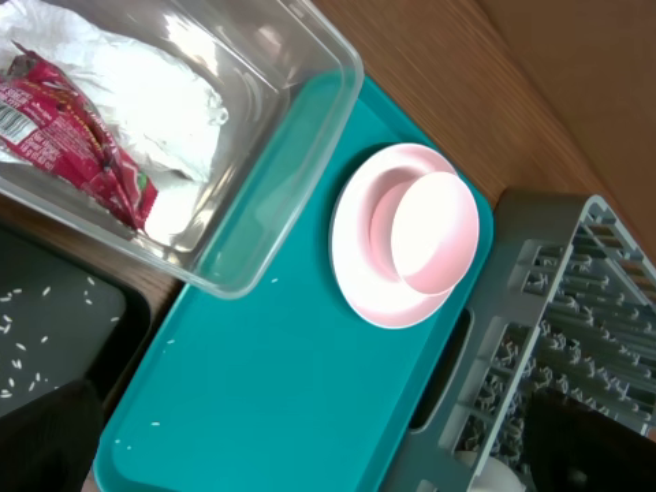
In camera coordinates, the surface at (448, 216) has a depth of 48.5 centimetres.
The distance from the camera to the surface at (371, 187) is 42.8 centimetres.
Measured from the camera, the surface at (425, 312) is 47.9 centimetres away.
The estimated distance from the surface at (448, 216) to the surface at (439, 249) is 3.7 centimetres.
The surface at (483, 138) lies at roughly 53.3 centimetres from the camera.
